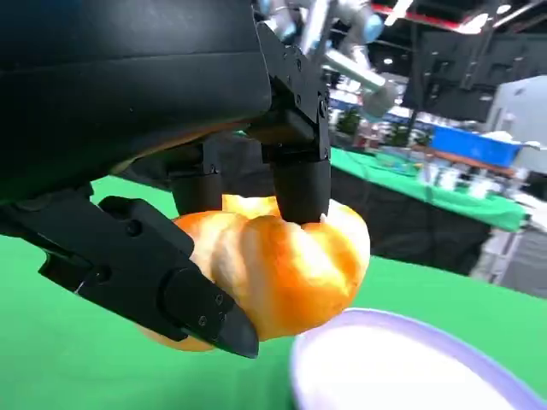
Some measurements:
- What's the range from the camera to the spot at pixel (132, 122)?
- 0.062 m.
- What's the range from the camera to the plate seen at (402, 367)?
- 0.284 m.
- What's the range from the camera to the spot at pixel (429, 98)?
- 2.533 m.
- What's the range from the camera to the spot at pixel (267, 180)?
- 1.009 m.
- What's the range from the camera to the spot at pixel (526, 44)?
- 2.047 m.
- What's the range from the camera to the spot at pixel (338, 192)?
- 0.999 m.
